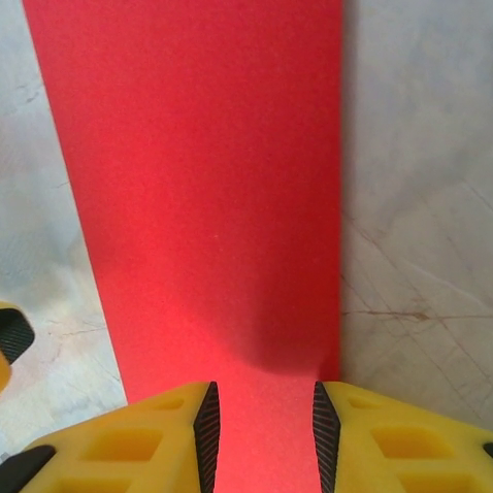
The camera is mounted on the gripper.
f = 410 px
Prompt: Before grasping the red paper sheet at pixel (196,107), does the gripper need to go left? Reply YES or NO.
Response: YES.

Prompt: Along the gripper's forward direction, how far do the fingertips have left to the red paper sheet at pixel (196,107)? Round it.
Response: Close to 1 inch.

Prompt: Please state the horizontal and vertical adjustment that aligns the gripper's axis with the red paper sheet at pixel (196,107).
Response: The gripper should go 0.015 m to the left and 0.061 m up.

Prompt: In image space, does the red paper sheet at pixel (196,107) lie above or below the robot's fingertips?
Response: In the image, the red paper sheet at pixel (196,107) is above the robot's fingertips.

